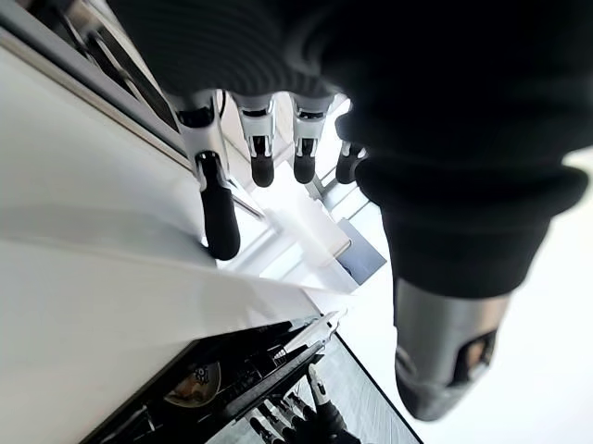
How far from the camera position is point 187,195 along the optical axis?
15.0 cm

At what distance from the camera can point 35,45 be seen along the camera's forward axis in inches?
4.25

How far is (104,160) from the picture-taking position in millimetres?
109

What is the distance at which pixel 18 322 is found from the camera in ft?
0.296

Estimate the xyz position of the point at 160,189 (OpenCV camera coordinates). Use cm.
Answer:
(-6.2, -2.3, 13.1)

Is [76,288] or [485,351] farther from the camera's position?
[76,288]

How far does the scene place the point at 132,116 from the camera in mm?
139

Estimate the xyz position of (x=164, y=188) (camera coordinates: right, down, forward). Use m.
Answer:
(-0.062, -0.024, 0.134)

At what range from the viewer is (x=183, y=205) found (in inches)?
5.44

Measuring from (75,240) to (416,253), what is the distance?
12.3 centimetres

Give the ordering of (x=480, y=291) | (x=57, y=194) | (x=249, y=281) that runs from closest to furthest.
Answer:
(x=480, y=291)
(x=57, y=194)
(x=249, y=281)

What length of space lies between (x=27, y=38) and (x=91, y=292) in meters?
0.098

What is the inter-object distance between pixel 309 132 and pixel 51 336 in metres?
0.129

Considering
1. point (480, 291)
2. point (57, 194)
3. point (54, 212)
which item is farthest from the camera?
point (54, 212)

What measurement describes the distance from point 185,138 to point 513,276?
0.376 ft

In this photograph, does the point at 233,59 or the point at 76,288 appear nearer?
the point at 233,59

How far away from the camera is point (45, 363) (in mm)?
90

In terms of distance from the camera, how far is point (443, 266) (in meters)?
0.062

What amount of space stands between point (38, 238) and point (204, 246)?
5.6 cm

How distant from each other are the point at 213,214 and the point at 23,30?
0.312ft

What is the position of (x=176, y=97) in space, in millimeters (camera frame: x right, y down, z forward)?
(-39, -45, 92)

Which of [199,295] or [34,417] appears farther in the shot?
[34,417]

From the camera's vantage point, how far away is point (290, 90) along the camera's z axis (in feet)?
0.254
